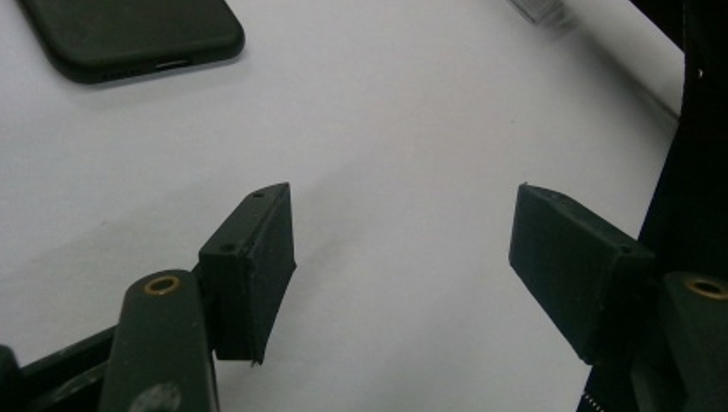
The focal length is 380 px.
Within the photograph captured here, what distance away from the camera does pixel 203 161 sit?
0.151 meters

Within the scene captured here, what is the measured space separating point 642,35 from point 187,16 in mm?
476

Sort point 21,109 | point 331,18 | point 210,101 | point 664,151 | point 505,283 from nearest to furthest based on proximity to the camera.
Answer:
point 21,109
point 210,101
point 505,283
point 331,18
point 664,151

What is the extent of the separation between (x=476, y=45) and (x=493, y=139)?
85mm

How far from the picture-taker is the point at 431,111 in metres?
0.221

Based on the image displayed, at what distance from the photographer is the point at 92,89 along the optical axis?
0.478 ft

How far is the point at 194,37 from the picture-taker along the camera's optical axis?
0.164 m

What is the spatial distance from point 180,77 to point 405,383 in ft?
0.523

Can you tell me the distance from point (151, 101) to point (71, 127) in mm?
30

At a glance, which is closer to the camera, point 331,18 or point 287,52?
point 287,52

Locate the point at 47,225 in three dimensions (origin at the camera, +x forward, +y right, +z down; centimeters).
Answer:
(12.1, -10.3, 0.6)

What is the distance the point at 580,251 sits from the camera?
0.252 feet

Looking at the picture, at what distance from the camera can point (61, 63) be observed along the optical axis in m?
0.139

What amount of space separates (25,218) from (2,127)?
3.6cm

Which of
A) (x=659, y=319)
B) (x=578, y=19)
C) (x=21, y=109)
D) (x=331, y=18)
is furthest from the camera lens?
(x=578, y=19)

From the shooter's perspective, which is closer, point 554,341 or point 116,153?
point 116,153

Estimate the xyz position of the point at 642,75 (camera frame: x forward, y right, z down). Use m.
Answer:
(0.372, 0.279, -0.131)

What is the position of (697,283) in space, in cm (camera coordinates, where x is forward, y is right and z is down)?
(6.5, 5.8, 1.3)

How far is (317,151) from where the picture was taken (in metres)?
0.176

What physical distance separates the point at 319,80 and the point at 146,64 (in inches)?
3.10

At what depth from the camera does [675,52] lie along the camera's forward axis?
0.434 metres

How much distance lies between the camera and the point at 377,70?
0.714ft

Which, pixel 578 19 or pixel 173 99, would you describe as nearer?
pixel 173 99
